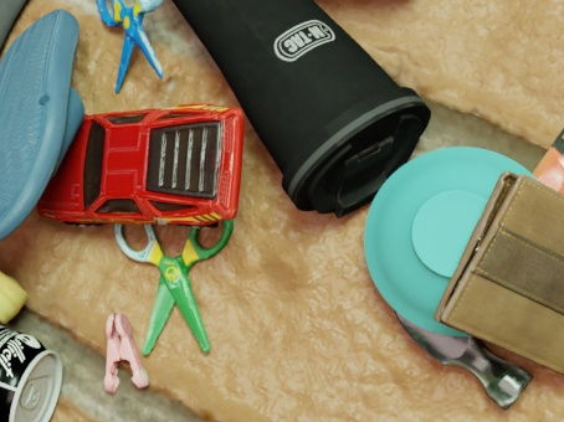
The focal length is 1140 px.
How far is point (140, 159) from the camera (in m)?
0.767
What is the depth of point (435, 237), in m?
0.683
